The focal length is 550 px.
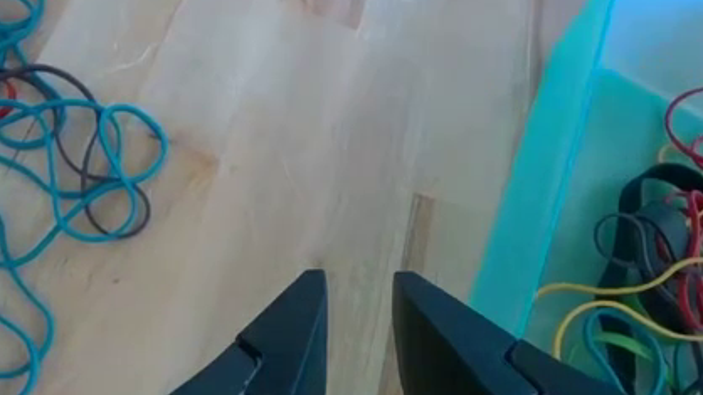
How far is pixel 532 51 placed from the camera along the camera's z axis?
31.0 cm

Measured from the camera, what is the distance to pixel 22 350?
187 mm

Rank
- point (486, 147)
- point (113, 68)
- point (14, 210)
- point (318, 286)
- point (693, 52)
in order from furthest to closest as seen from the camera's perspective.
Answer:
point (693, 52), point (486, 147), point (113, 68), point (14, 210), point (318, 286)

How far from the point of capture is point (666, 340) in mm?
235

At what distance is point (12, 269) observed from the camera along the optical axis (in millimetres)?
195

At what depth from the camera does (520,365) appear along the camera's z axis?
0.229ft

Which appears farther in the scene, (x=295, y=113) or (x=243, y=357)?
(x=295, y=113)

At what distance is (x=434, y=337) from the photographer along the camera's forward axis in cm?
8.3

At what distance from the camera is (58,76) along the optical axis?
8.92 inches

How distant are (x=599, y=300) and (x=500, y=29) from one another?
0.505ft

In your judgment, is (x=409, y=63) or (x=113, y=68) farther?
(x=409, y=63)

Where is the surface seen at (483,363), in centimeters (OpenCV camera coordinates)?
(1.7, 2.1, 7.0)

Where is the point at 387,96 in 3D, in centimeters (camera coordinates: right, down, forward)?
(1.7, -4.9, 27.2)

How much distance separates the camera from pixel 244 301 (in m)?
0.215

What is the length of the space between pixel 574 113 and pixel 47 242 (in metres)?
0.209

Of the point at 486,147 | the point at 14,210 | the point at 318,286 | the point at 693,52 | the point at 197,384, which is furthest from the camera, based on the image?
the point at 693,52

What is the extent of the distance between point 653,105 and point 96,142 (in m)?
0.293

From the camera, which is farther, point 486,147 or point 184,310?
point 486,147

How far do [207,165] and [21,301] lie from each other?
0.088m

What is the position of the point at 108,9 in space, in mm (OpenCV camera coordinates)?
(-113, -88, 249)

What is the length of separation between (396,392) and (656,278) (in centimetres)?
12.1

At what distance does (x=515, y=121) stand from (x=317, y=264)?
0.132 meters

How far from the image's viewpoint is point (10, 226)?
20.2 centimetres
